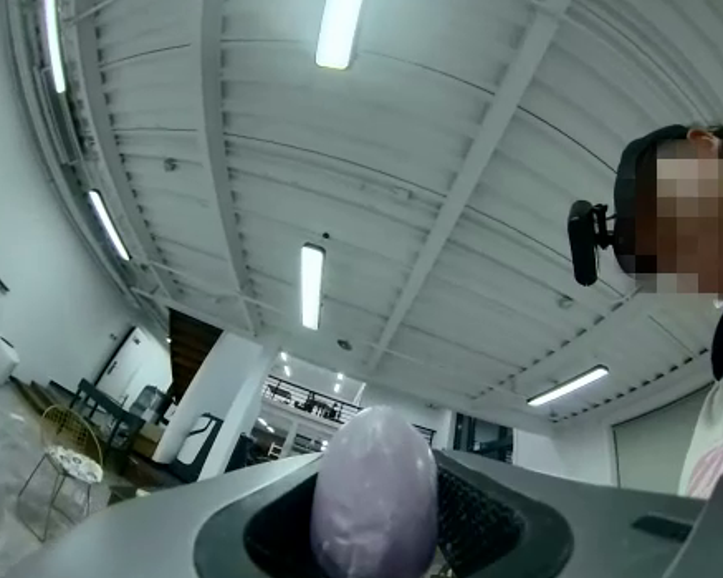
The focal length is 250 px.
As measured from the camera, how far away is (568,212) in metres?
1.347

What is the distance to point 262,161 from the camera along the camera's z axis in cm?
184.8

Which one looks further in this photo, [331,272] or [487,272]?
[331,272]

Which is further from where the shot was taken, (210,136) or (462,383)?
(462,383)

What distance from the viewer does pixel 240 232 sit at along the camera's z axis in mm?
2475

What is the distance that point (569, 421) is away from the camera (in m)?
3.100

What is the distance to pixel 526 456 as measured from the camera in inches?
143.17

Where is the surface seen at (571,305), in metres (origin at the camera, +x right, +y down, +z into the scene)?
(1.842, 0.087, 1.785)

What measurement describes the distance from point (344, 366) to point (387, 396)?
4.315 metres

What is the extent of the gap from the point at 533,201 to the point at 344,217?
4.489 ft

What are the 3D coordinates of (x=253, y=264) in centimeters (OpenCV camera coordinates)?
(-122.1, -30.1, 277.9)

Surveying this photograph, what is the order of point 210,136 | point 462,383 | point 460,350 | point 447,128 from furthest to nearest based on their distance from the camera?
point 462,383 > point 460,350 > point 210,136 > point 447,128

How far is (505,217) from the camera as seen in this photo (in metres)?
1.561

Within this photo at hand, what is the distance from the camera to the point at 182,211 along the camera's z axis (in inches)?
97.83

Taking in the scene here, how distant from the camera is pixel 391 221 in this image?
189.2 cm

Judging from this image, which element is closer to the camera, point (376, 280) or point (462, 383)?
point (376, 280)

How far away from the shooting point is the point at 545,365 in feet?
7.913

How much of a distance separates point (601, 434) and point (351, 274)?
438.8 centimetres

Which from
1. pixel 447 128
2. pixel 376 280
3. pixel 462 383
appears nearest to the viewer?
pixel 447 128

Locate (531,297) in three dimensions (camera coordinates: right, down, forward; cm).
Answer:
(147.2, 3.3, 190.2)

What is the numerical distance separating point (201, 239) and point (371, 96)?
2.438 m

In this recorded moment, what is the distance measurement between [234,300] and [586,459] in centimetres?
598.3

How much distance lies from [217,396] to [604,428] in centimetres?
604.3
